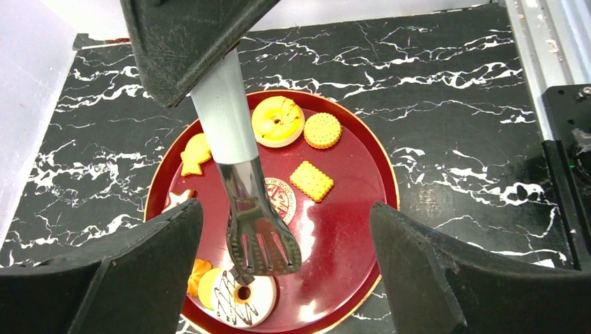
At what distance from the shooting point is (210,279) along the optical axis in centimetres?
32.9

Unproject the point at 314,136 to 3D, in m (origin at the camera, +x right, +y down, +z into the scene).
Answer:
(0.031, -0.042, 0.380)

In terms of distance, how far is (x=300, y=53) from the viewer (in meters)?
0.451

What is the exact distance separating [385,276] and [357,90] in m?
0.328

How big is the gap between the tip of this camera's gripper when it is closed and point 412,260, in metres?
0.068

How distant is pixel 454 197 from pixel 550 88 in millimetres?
181

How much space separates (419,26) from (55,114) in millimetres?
595

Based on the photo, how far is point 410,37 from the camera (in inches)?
16.78

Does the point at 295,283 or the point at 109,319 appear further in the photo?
the point at 295,283

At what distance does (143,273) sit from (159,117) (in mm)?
412

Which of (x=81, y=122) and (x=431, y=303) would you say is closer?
(x=431, y=303)

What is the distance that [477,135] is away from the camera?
358 millimetres

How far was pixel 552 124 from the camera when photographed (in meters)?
0.344

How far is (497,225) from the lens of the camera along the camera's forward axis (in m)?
0.319

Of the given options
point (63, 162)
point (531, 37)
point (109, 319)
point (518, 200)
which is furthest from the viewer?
point (63, 162)

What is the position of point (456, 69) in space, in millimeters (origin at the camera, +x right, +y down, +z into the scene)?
(220, -132, 394)

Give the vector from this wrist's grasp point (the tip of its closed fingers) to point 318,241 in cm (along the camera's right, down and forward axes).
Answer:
(3.4, 6.4, 19.4)

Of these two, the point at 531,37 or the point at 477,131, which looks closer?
the point at 477,131

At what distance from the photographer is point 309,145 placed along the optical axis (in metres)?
0.389

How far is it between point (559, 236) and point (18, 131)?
724mm

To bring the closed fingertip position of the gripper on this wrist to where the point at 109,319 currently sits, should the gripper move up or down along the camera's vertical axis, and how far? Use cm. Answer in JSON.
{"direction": "down", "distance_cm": 1.9}

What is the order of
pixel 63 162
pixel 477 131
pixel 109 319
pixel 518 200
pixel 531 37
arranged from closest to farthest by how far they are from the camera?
pixel 109 319 < pixel 518 200 < pixel 477 131 < pixel 531 37 < pixel 63 162

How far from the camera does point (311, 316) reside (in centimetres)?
31.8

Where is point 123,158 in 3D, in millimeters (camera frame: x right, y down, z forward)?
(-245, -16, 440)

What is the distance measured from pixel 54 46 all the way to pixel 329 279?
596mm

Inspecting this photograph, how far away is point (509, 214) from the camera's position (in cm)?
32.1

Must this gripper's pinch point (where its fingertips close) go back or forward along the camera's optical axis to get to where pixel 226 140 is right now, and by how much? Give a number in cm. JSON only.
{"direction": "back", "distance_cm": 1.9}
